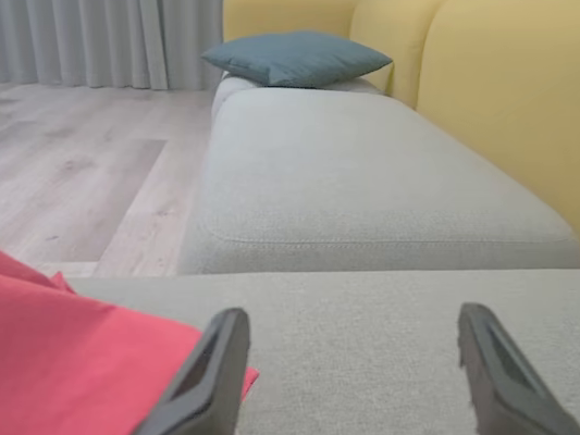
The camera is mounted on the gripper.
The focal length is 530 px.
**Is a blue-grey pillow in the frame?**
Yes.

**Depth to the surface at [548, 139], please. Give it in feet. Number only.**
2.9

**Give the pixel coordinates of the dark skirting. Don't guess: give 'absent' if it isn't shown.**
absent

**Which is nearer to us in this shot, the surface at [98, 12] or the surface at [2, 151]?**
surface at [2, 151]

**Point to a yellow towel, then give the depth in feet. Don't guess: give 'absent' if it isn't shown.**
absent

